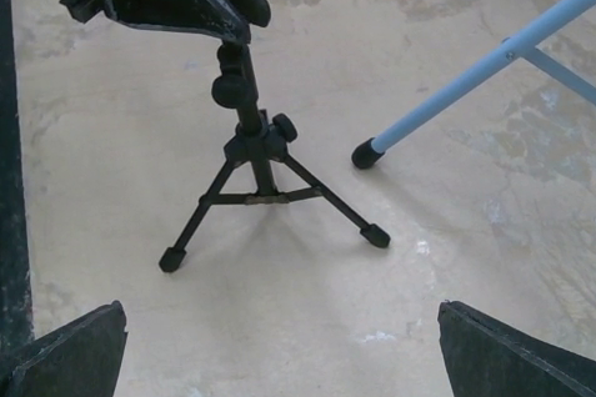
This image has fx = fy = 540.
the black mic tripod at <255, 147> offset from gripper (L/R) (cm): 2 left
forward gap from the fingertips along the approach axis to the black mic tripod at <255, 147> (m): 0.20
